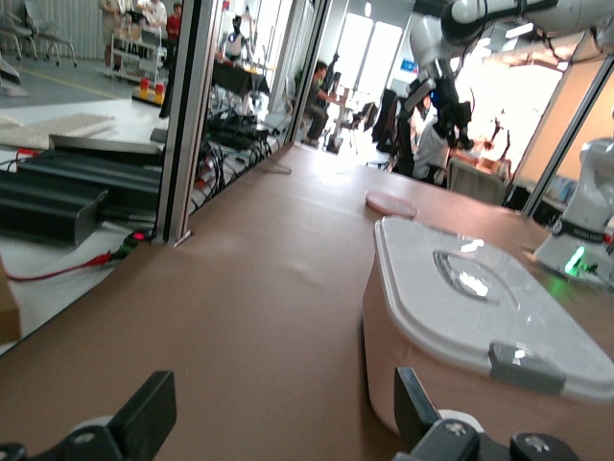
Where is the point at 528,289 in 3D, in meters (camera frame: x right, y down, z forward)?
(0.285, 0.072, 0.483)

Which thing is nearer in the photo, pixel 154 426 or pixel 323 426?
pixel 154 426

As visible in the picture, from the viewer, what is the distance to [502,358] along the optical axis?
32.3cm

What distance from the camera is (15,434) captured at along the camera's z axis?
0.312 meters

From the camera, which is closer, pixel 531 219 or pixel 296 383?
pixel 296 383

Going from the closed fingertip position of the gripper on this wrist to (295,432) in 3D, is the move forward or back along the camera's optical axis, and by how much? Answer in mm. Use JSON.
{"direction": "forward", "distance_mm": 222}

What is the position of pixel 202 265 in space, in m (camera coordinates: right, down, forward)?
(-0.180, 0.052, 0.624)

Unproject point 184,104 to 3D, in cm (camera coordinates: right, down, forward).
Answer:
(-18.4, -19.1, 54.2)

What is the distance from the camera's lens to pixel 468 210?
5.046 ft

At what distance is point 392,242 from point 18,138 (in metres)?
0.876

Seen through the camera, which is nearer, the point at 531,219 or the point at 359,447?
the point at 359,447

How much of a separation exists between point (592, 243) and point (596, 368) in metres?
0.918

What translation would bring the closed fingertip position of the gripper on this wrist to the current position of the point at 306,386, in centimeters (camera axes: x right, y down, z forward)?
(0.6, 12.0, 28.2)

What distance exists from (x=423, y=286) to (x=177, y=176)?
410 millimetres

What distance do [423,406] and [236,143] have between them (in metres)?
1.339

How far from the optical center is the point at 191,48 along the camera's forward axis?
1.668 ft

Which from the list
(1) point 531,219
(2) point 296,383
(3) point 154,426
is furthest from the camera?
(1) point 531,219

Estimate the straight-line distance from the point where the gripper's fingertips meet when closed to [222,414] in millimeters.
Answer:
264

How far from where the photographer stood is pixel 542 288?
50.2 cm

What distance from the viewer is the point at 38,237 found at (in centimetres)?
54.6

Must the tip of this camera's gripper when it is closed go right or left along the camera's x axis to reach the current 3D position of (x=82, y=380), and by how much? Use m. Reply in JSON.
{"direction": "left", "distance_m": 0.220}

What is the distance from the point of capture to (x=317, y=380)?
45.9 cm

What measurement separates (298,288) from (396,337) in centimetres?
29.2

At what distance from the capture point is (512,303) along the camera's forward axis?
430mm

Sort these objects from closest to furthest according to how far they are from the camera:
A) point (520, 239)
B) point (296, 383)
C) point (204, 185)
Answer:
point (296, 383) < point (204, 185) < point (520, 239)

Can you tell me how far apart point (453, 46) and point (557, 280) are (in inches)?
28.76

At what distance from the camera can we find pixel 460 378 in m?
0.329
